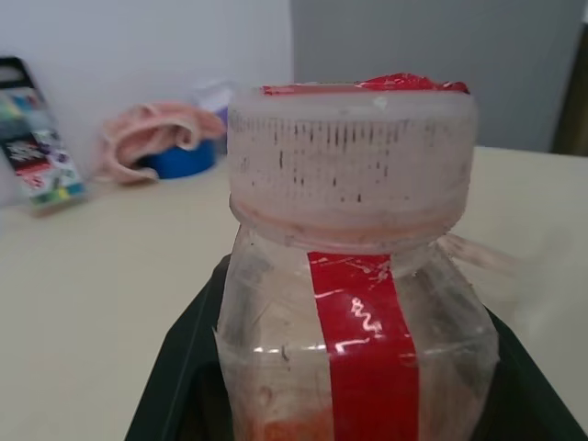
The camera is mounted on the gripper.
So how far away from us is the spot at pixel (144, 169) in this picture in centimetres? Digits only. 51.0
Is the spot at pixel (299, 231) less than 4 centimeters out from the lens? no
What is the depth value of the spot at pixel (256, 424) in centimetres? Digits only. 6.1
Please compute the straight-line distance between the spot at pixel (77, 193) and the spot at pixel (45, 205). [centimetres] Digits only. 4.0
the camera and the spot at pixel (77, 193) less than 19 centimeters apart? no
Tell me how far it is between the spot at pixel (75, 163) and the spot at pixel (391, 252). [centimetres] Digits only. 59.4
Between the spot at pixel (391, 252) and the spot at pixel (75, 163), what's closest to the camera? spot at pixel (391, 252)
